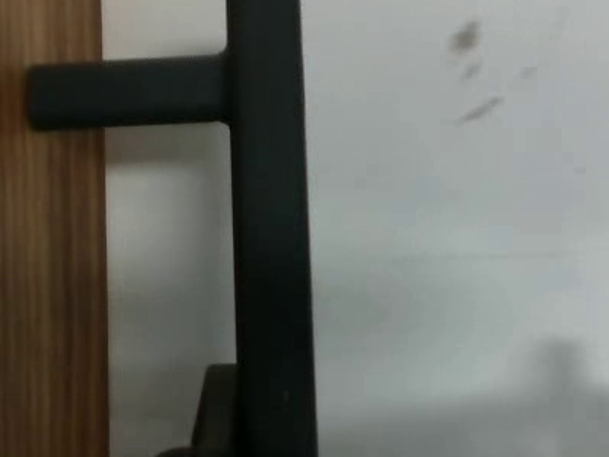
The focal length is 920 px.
larger camera distance point x=487, y=5 or point x=247, y=145: point x=487, y=5
point x=411, y=309 depth estimate: 23 centimeters
camera depth of point x=334, y=104: 24 centimeters
point x=136, y=183 observed depth: 24 centimeters
point x=172, y=357 camera range: 23 centimeters
point-to-point distance point x=247, y=145–point x=136, y=183: 8 centimeters
point x=337, y=242 depth from viewpoint: 23 centimeters
